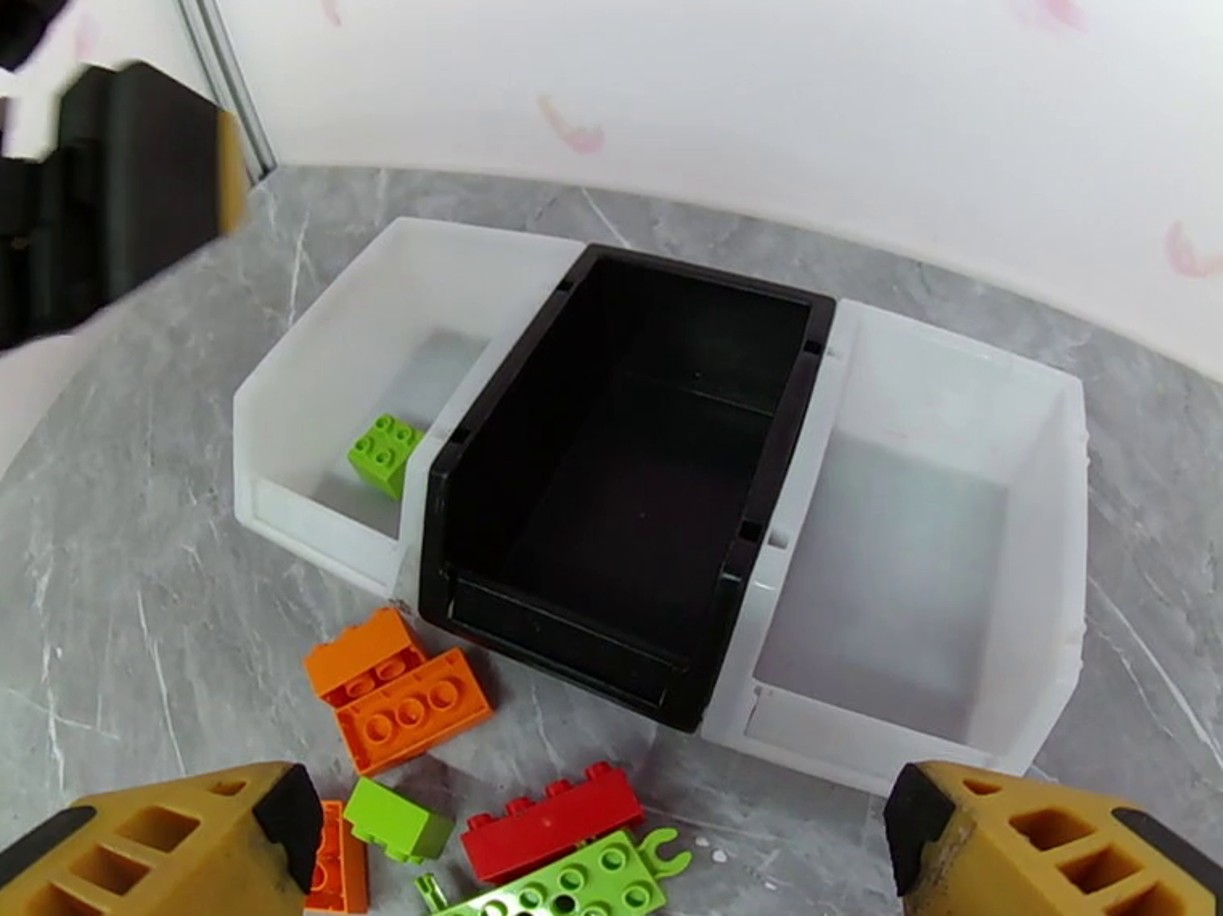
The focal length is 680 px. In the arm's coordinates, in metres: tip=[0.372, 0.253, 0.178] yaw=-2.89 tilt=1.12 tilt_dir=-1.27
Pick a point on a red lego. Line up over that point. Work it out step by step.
Red lego: pixel (556, 818)
Spot straight below the gripper: (648, 861)
Error right in the image ≈ -0.031 m
Error up in the image ≈ 0.016 m
Image right, in the arm's axes = (cos(yaw), sin(yaw)) = (cos(-2.89), sin(-2.89)) = (-0.969, -0.249)
Image up, in the arm's axes = (-sin(yaw), cos(yaw)) = (0.249, -0.969)
Move = error right · image right + error up · image up = -0.031 · (-0.969, -0.249) + 0.016 · (0.249, -0.969) = (0.034, -0.008) m
Target = tip + move = (0.372, 0.253) + (0.034, -0.008) = (0.406, 0.245) m
Length of the move = √(0.034² + (-0.008)²) = 0.035 m
Lined up to begin with (within 0.02 m)? 0.035 ≥ 0.02, so no
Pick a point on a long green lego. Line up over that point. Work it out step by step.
Long green lego: pixel (532, 902)
Spot straight below the gripper: (648, 861)
Error right in the image ≈ -0.040 m
Error up in the image ≈ -0.015 m
Image right, in the arm's axes = (cos(yaw), sin(yaw)) = (cos(-2.89), sin(-2.89)) = (-0.969, -0.249)
Image up, in the arm's axes = (-sin(yaw), cos(yaw)) = (0.249, -0.969)
Move = error right · image right + error up · image up = -0.040 · (-0.969, -0.249) + (-0.015) · (0.249, -0.969) = (0.035, 0.024) m
Target = tip + move = (0.372, 0.253) + (0.035, 0.024) = (0.407, 0.277) m
Length of the move = √(0.035² + 0.024²) = 0.042 m
Lined up to begin with (within 0.02 m)? 0.042 ≥ 0.02, so no
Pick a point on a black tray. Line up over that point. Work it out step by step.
Black tray: pixel (630, 466)
Spot straight below the gripper: (648, 861)
Error right in the image ≈ -0.002 m
Error up in the image ≈ 0.183 m
Image right, in the arm's axes = (cos(yaw), sin(yaw)) = (cos(-2.89), sin(-2.89)) = (-0.969, -0.249)
Image up, in the arm's axes = (-sin(yaw), cos(yaw)) = (0.249, -0.969)
Move = error right · image right + error up · image up = -0.002 · (-0.969, -0.249) + 0.183 · (0.249, -0.969) = (0.048, -0.177) m
Target = tip + move = (0.372, 0.253) + (0.048, -0.177) = (0.420, 0.076) m
Length of the move = √(0.048² + (-0.177)²) = 0.183 m
Lined up to begin with (within 0.02 m)? 0.183 ≥ 0.02, so no
